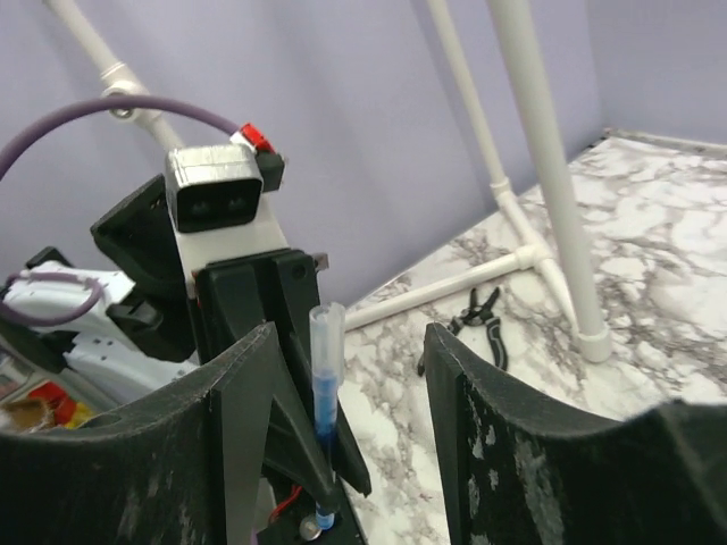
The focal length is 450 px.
Please determine how far apart the capped pen located at x=326, y=397 and pixel x=558, y=226 are. I need it in centimeters. Spell it out.
=> Thirty centimetres
does pixel x=633, y=300 sit closer to the lens than pixel x=489, y=156 does
True or false?
=> True
How far does the camera sit from the capped pen located at x=326, y=397? I need it in centimeters. Spell it out.
=> Nineteen centimetres
Give an estimate of the distance between pixel x=563, y=170 and pixel x=489, y=156. I need it in centimeters. Spell it out.
=> Forty-one centimetres
From the camera's point of view, is pixel x=558, y=226 more than 20 centimetres away? True or false?
=> True
Give me the depth of pixel x=549, y=405. I need it in centimeters. Spell it out.
=> Eight centimetres
Checking: how far is pixel x=82, y=204 from my camera right now? I need it in centimeters. Spell it out.
=> Sixty-one centimetres
